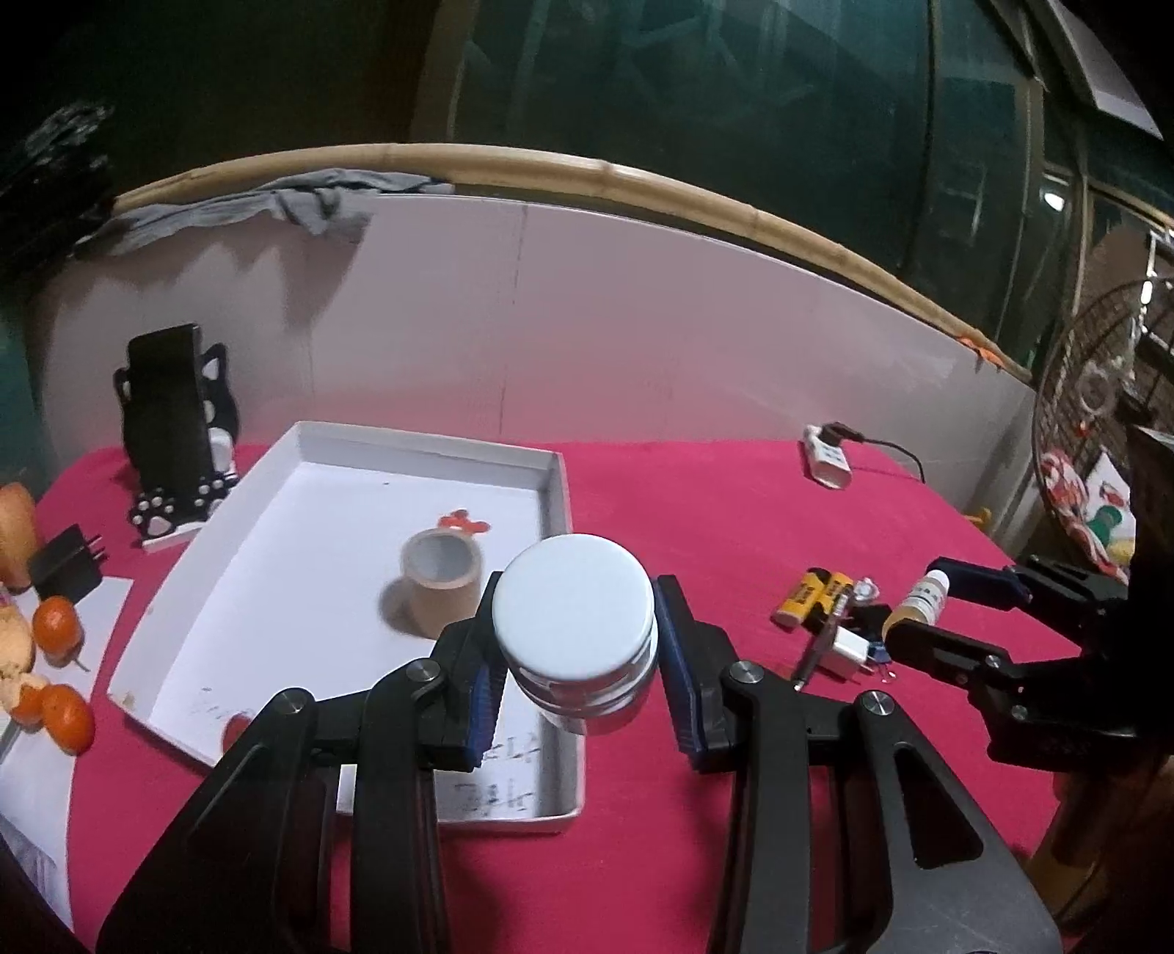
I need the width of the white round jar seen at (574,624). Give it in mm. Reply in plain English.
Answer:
The white round jar seen at (574,624) is roughly 30 mm across.
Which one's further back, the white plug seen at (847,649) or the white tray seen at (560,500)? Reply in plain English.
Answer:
Of the white plug seen at (847,649) and the white tray seen at (560,500), the one farther from the camera is the white tray.
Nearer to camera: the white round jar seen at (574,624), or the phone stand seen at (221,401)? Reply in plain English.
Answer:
Of the white round jar seen at (574,624) and the phone stand seen at (221,401), the lower depth value goes to the white round jar.
